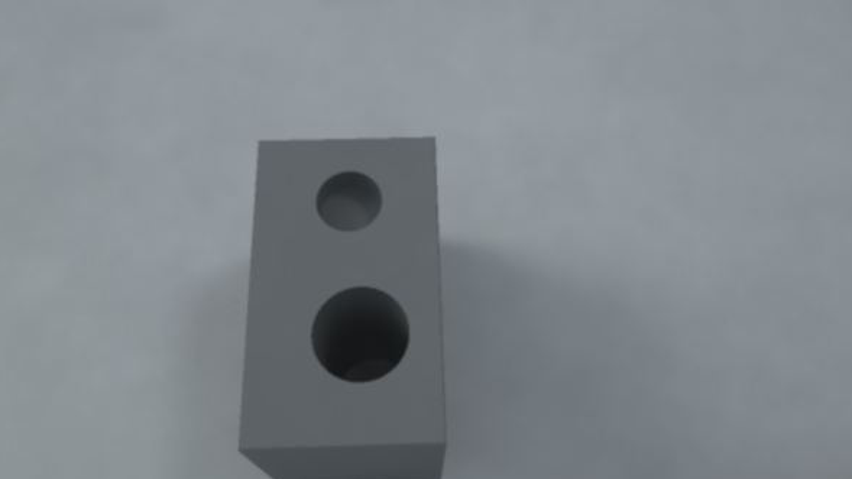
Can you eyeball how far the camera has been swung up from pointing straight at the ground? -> Roughly 22°.
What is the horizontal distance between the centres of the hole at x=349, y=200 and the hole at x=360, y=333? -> Roughly 4 centimetres.
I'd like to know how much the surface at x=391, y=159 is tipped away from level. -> Roughly 0°.
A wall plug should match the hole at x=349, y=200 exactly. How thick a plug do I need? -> Roughly 2 centimetres.
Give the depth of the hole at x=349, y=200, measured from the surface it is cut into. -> Roughly 1 centimetre.
